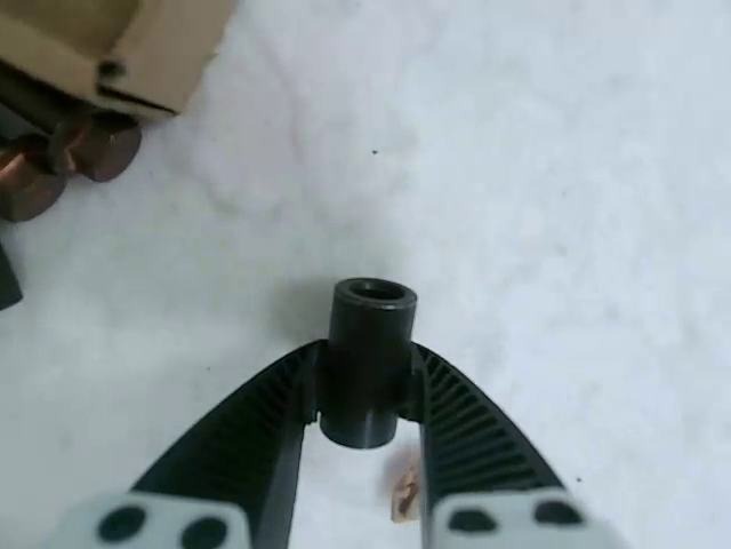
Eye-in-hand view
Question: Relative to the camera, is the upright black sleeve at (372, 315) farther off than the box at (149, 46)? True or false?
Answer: True

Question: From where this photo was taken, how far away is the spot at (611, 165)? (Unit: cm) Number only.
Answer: 13

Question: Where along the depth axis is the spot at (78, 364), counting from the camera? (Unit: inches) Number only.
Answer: 5

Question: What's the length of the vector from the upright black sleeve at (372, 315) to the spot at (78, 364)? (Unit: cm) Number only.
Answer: 8

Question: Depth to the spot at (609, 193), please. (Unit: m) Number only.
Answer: 0.13

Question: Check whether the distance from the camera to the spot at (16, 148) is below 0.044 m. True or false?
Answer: False

